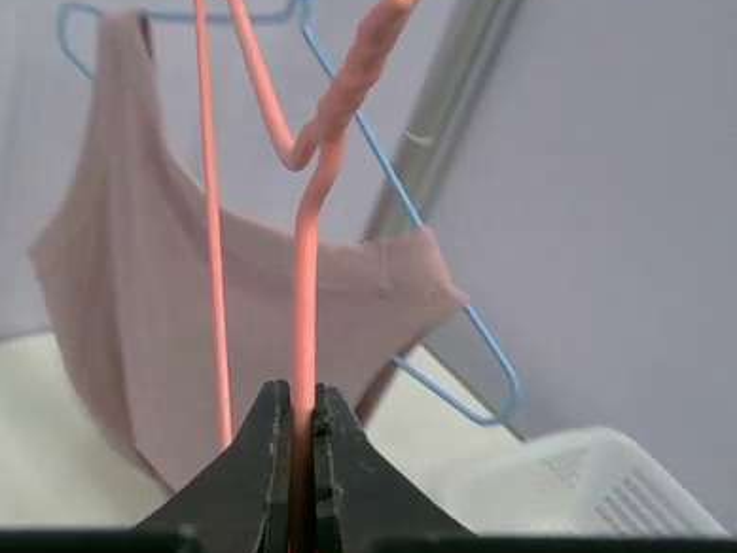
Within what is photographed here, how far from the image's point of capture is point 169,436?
0.539 m

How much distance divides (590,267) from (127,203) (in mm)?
550

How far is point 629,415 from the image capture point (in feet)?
2.742

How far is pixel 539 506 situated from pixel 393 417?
179 mm

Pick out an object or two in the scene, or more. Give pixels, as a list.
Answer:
- light blue hanger [487,338]
- wire [302,290]

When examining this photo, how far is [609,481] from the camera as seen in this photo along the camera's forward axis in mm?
746

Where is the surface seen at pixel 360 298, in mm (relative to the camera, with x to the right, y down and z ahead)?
(-4, 11, 365)

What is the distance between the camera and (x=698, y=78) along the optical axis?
2.430ft

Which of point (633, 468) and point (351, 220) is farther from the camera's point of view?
point (351, 220)

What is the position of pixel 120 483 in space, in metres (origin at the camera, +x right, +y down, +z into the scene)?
(-0.215, 0.180, 0.618)

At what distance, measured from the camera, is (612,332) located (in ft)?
2.748

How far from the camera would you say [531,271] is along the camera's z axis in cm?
90.2

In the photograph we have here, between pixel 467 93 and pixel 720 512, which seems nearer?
pixel 720 512

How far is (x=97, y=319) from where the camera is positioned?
1.811ft

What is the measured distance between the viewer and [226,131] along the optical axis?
2.393ft

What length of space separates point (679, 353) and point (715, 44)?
306 mm

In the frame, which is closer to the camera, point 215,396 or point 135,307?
point 215,396

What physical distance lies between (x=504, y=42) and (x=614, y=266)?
29.0 cm
